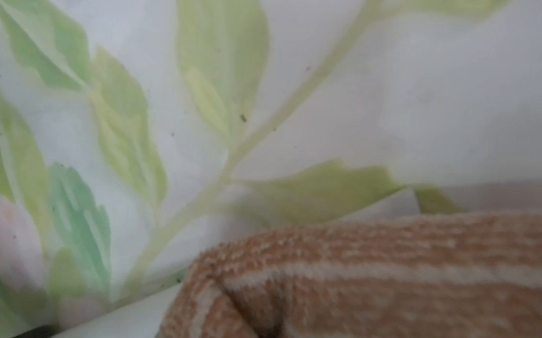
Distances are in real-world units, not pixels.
Please determine how far apart pixel <440, 122> and pixel <325, 210> are. -> Roughly 3.6 cm
Is pixel <309, 275> or pixel <139, 218> the nearer one? -> Pixel <309, 275>
Estimate how far pixel <309, 275> lies from pixel <139, 218> in the physical scene. -> Roughly 6.1 cm
Range to pixel <268, 31>? -> Roughly 8.2 cm
Tell me how far into the scene pixel <325, 210> sits, measured from the camera. -> Roughly 9.4 cm
i need the depth for pixel <328, 269> -> Roughly 7.7 cm
I'd like the distance from the camera to pixel <440, 122>. -> Roughly 8.2 cm
Compute the depth of pixel <367, 75> in camera coordinates. -> Roughly 8.1 cm
